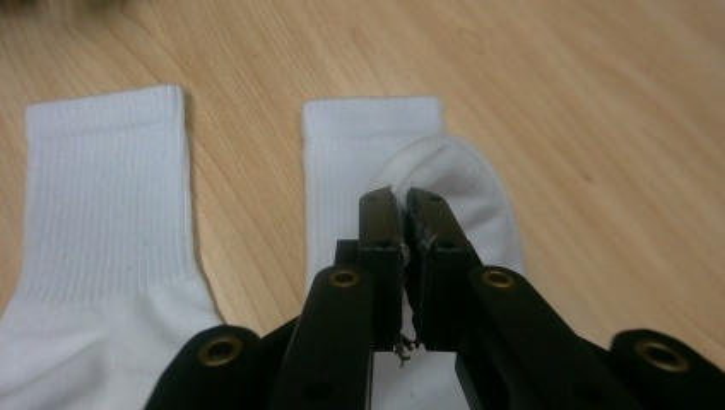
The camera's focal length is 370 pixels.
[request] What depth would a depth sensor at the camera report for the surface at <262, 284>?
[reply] 0.166 meters
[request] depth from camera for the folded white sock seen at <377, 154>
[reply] 0.188 meters
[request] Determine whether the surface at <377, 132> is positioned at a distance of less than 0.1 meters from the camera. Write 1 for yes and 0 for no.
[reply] 0
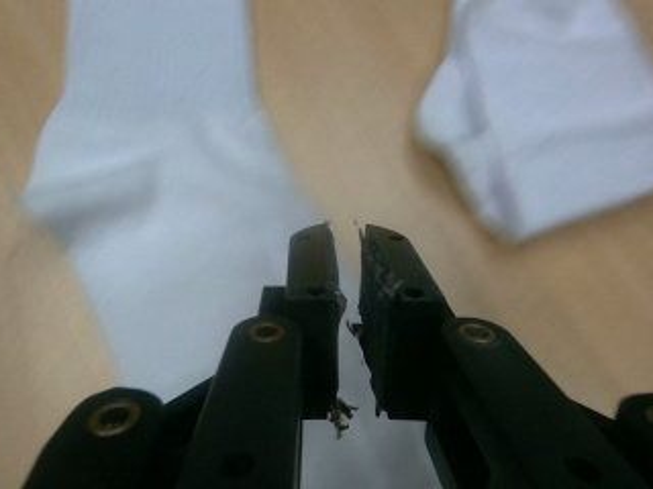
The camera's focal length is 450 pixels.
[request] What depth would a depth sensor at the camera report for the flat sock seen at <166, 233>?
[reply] 0.147 meters
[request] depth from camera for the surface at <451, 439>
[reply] 0.068 meters
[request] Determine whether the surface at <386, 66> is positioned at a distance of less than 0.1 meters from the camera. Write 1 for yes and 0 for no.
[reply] 0
